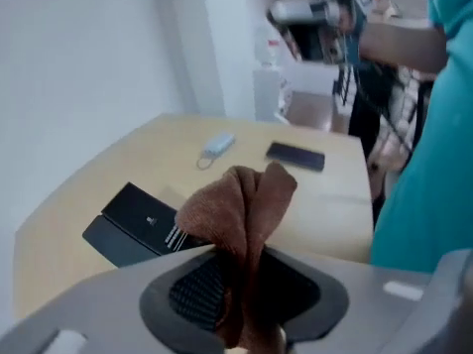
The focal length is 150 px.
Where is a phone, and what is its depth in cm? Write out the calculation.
Location: (312, 160)
Edge pixels: (269, 149), (325, 163)
Apparent size = sqrt((325 - 269)**2 + (163 - 149)**2) = 58 px
True size ~ 14.0 cm
Depth = focal length * true size / apparent size = 150 * 14.0 / 58 = 36.2 cm
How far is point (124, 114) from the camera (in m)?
0.637
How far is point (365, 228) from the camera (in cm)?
20.4
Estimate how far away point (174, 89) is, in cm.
85.7
